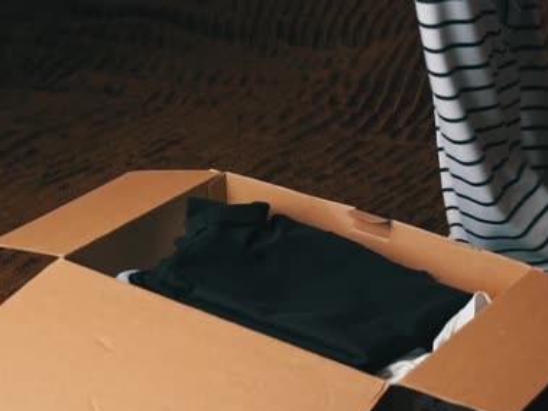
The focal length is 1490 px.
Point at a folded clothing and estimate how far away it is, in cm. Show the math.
Location: (302, 284)
Opposite edges: (129, 275), (441, 324)
Apparent size = √((441 − 129)² + (324 − 275)²) = 316 px
Actual size ≈ 36.0 cm
Depth = focal length × actual size / apparent size = 1490 × 36.0 / 316 = 169.7 cm
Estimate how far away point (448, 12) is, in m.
1.868
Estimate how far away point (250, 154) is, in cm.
237.0
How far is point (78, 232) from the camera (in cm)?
171.8
